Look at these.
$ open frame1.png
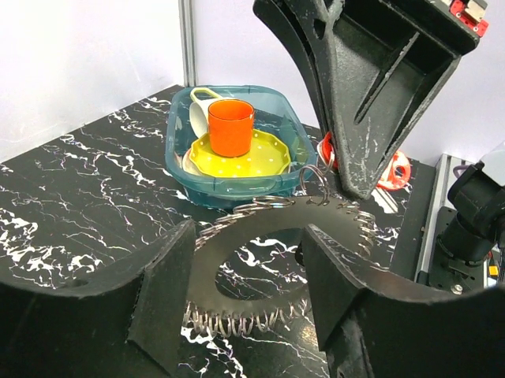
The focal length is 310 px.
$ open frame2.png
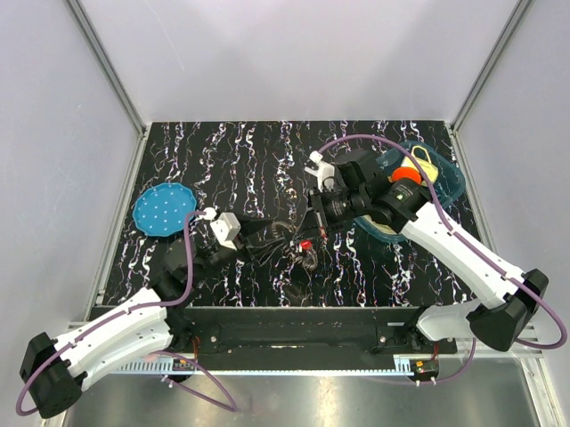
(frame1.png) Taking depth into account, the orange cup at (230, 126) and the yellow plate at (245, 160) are 0.08 metres apart.
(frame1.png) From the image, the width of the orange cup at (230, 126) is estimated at 0.08 metres.
